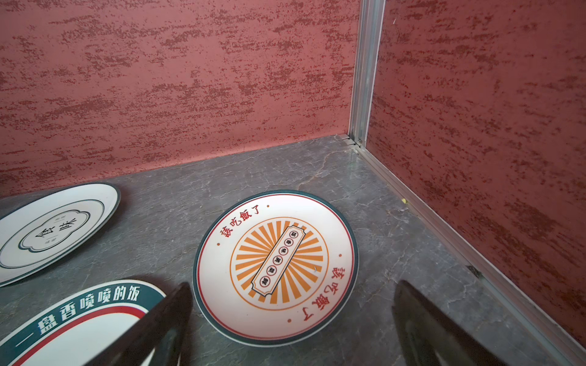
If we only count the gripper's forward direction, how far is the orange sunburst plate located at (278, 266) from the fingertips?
10.1 centimetres

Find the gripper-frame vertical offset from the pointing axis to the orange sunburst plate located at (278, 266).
down 9.7 centimetres

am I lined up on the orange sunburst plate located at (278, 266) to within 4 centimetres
no

